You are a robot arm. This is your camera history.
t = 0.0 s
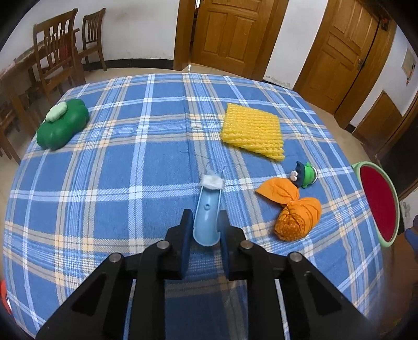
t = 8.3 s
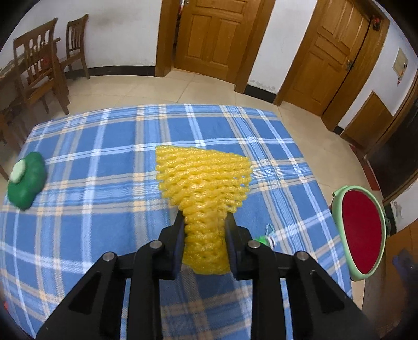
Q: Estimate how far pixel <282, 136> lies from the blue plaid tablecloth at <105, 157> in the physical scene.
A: 30.2 cm
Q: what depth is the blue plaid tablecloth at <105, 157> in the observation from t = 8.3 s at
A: 18.6 cm
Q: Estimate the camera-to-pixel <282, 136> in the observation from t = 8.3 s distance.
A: 28.0 cm
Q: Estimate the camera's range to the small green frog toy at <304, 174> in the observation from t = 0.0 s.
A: 15.1 cm
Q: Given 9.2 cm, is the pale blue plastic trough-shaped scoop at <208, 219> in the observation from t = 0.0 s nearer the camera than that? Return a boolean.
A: false
